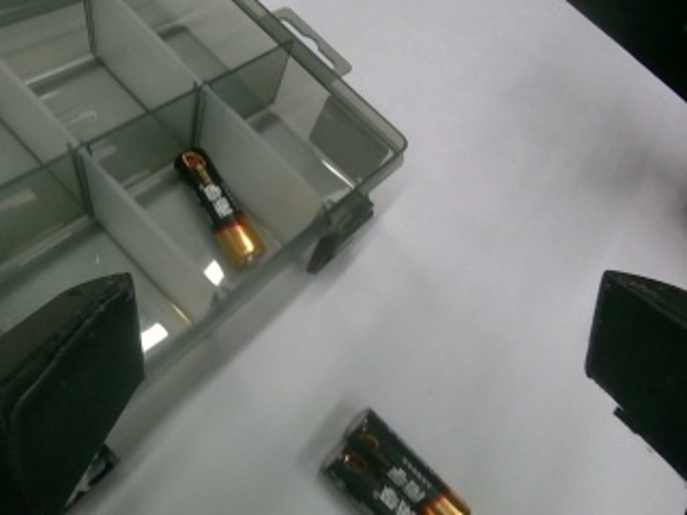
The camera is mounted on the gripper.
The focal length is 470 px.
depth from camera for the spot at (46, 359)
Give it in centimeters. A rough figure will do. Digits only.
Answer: 6
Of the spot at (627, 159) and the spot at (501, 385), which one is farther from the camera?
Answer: spot at (627, 159)
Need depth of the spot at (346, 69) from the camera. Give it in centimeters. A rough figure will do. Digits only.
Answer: 20
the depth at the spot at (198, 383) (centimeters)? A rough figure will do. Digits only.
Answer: 16
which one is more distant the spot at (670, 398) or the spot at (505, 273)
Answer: spot at (505, 273)
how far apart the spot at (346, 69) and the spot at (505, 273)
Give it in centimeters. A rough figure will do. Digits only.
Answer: 12
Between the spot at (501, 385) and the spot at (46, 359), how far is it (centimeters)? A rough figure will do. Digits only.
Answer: 19
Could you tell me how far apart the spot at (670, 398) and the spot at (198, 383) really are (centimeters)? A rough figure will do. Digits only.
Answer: 13
